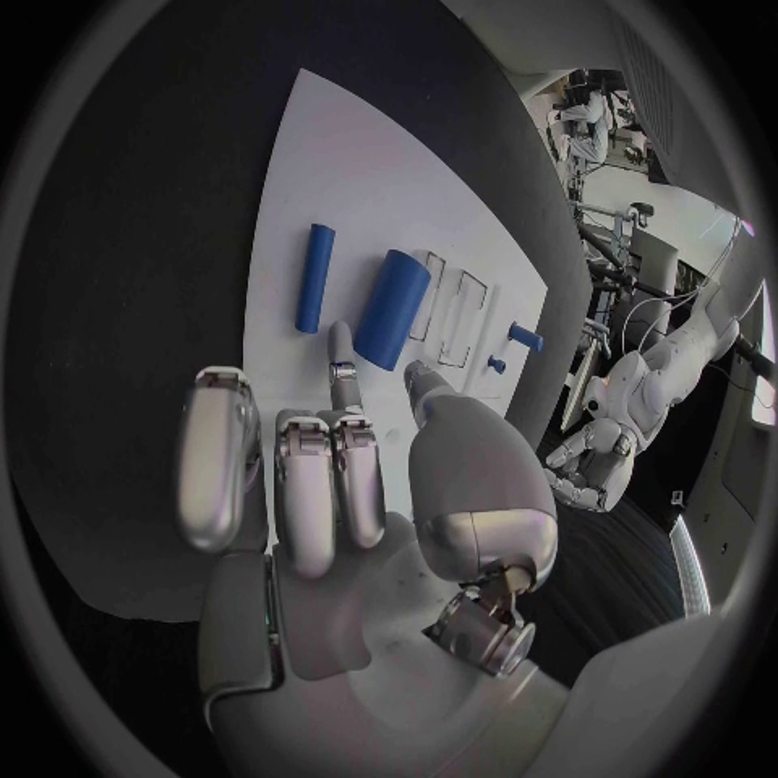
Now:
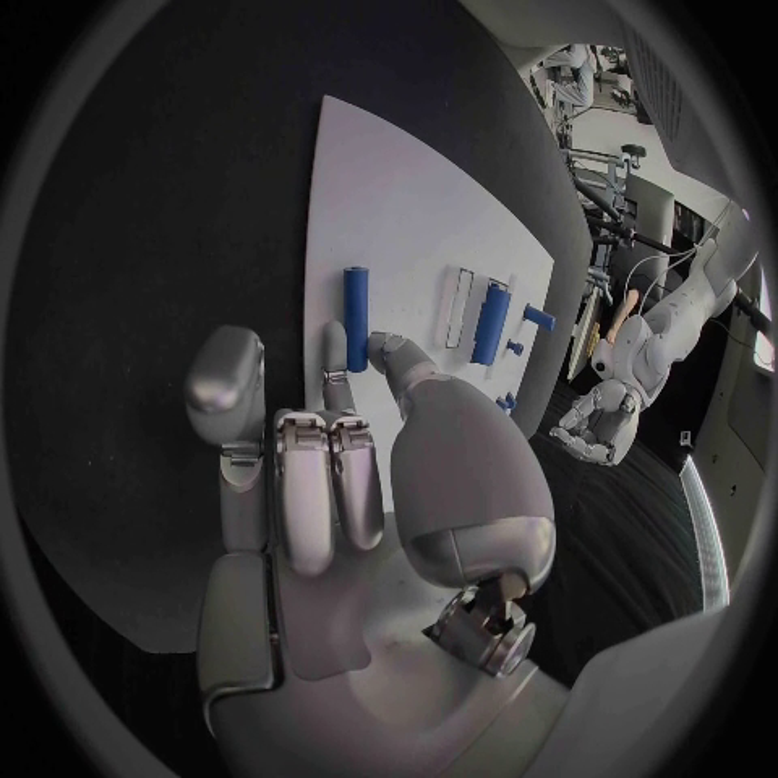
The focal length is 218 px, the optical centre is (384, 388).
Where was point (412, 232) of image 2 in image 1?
[379, 207]
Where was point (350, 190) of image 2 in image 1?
[318, 155]
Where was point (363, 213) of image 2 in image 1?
[328, 178]
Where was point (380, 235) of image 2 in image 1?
[343, 202]
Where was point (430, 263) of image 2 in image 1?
[398, 243]
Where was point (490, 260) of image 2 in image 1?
[470, 259]
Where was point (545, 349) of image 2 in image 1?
[536, 385]
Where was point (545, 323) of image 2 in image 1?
[532, 343]
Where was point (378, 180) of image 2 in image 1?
[347, 151]
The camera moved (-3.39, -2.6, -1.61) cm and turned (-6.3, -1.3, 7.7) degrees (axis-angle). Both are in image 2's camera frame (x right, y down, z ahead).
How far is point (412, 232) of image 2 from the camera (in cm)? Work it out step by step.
In image 1: (379, 207)
Lens distortion: too large to triangulate
Depth by eye ≈ 13.4 cm
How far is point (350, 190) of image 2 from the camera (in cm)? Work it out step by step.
In image 1: (318, 155)
Lens distortion: too large to triangulate
Depth by eye ≈ 10.3 cm
